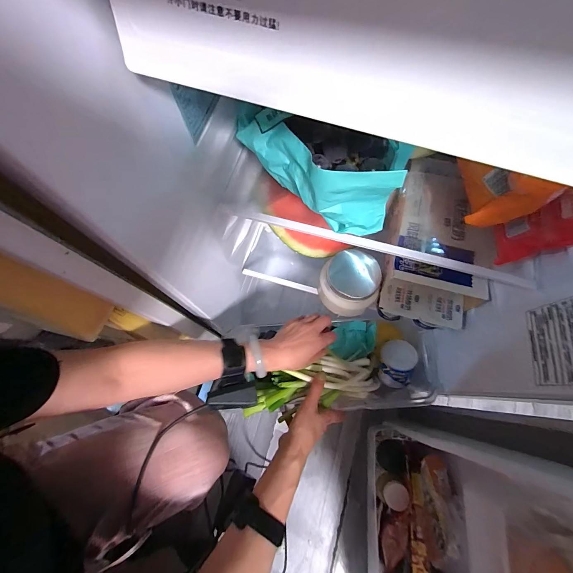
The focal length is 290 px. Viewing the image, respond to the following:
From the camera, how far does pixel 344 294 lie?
0.441 metres

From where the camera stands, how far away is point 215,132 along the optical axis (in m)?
0.316

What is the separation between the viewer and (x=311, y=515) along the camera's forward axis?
643mm

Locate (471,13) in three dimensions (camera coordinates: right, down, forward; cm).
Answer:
(7.6, -11.2, 11.8)

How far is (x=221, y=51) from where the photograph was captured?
0.156m

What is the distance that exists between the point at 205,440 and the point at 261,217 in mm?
311

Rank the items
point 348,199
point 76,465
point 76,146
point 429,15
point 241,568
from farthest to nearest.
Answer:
point 76,465 > point 241,568 > point 348,199 > point 76,146 > point 429,15

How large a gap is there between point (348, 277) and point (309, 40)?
0.333m

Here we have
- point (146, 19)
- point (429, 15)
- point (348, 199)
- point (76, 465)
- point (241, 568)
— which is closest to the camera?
point (429, 15)

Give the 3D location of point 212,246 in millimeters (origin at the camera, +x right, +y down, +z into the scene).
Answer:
(-102, -55, 397)

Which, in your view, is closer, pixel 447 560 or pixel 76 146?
pixel 76 146

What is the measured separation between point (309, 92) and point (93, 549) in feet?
1.940

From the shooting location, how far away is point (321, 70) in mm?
149

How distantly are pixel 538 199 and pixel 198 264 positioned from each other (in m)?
0.380

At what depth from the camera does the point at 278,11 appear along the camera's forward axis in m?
0.136

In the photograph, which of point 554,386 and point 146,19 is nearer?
point 146,19

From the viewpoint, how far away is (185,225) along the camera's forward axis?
0.304 metres

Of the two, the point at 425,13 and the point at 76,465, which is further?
the point at 76,465

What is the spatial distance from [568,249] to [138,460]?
542mm

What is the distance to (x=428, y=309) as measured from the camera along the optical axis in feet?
1.462

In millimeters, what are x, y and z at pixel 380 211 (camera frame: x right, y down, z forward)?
(98, -78, 303)

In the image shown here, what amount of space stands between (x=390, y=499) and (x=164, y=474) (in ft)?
1.190

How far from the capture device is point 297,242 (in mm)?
455
